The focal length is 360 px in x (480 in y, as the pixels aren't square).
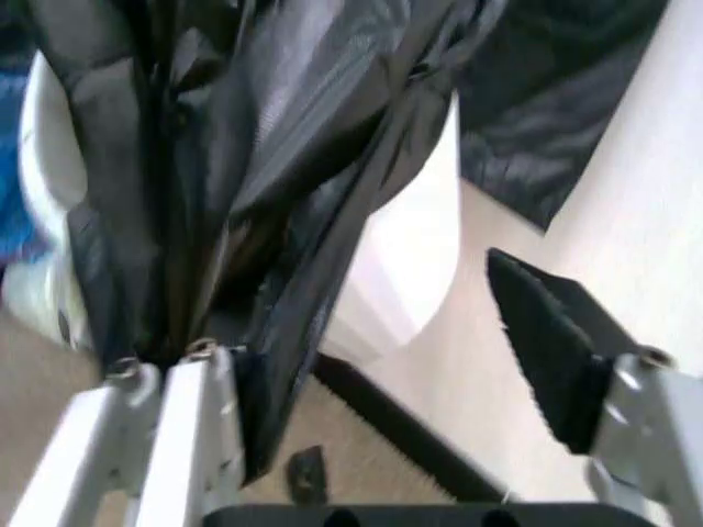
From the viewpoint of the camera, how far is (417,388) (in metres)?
0.474

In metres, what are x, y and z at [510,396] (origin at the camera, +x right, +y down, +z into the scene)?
(0.190, 0.115, 0.410)

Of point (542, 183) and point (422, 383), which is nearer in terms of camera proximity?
point (542, 183)

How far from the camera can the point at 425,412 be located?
1.550 ft

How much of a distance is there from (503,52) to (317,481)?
403mm

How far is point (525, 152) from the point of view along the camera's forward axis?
32.5cm

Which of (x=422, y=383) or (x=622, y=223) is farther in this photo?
(x=422, y=383)

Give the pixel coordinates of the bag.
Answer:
[276, 165]

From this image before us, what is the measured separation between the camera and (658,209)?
31.4cm

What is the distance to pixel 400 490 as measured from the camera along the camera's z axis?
1.507ft

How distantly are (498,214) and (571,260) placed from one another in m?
0.079

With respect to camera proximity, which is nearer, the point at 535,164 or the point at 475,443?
the point at 535,164

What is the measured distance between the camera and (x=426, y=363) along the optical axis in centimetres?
46.1

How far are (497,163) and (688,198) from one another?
0.159 metres

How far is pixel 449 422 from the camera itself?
45.6cm

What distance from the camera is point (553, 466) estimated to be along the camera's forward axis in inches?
15.64

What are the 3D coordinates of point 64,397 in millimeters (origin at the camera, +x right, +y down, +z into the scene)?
(-343, 121, 427)

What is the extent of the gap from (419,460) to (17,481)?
44.9 cm
